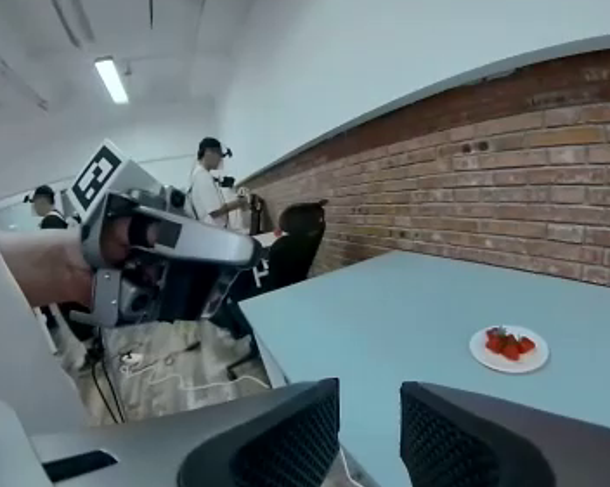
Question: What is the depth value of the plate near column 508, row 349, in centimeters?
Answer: around 35.3 centimeters

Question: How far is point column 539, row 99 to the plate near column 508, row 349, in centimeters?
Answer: around 71.9 centimeters

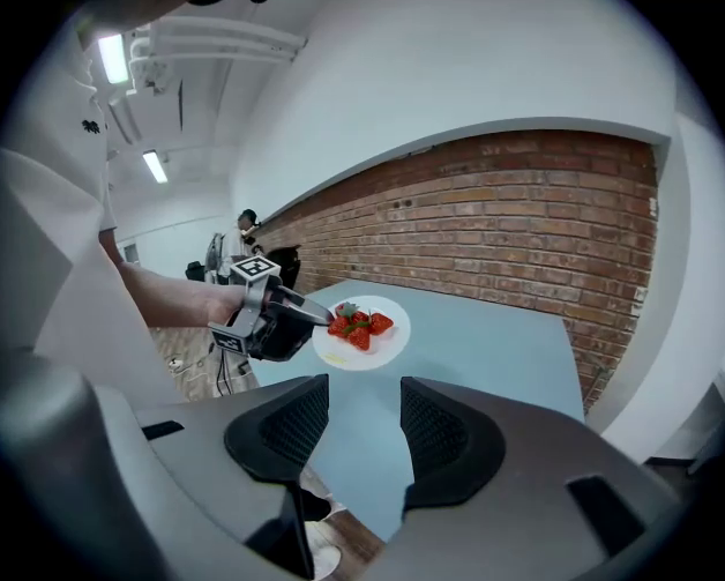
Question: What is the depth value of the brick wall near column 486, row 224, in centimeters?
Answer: around 57.1 centimeters

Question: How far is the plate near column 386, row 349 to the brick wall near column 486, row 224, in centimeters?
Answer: around 65.3 centimeters

